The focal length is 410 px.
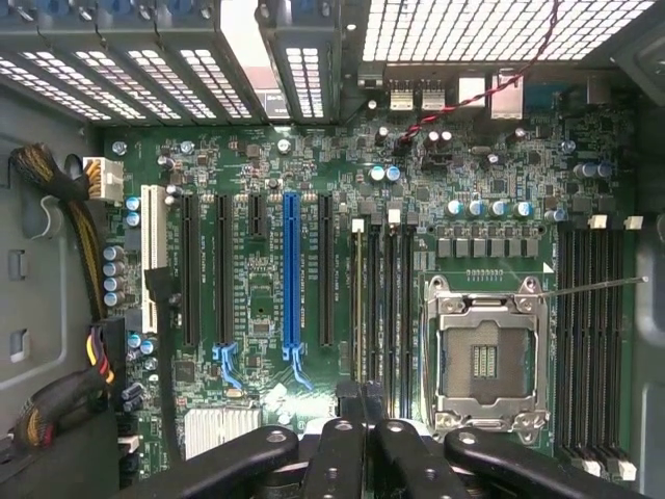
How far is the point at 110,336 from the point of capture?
9.35 inches

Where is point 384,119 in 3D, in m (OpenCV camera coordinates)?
(0.033, -0.082, 0.248)

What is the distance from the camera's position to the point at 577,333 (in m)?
0.248

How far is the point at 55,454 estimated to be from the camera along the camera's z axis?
0.183 m

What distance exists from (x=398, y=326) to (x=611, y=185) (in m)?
0.157

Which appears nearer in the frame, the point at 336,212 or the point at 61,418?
the point at 61,418

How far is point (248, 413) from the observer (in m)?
0.249

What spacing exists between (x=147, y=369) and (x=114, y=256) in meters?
0.073

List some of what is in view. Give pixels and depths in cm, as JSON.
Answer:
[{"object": "empty socket", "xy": [484, 359], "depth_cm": 24.9}]

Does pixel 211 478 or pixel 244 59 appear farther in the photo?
pixel 244 59

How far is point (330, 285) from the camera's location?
0.819 ft

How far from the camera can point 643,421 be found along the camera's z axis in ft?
0.801

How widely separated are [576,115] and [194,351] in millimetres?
274

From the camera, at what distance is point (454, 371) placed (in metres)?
0.249

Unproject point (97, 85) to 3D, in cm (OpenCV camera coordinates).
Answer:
(-10.9, -7.9, 18.9)

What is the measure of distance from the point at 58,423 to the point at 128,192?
133 millimetres

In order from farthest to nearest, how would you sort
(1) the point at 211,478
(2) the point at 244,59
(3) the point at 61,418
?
(3) the point at 61,418 → (2) the point at 244,59 → (1) the point at 211,478

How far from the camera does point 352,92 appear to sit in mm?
237
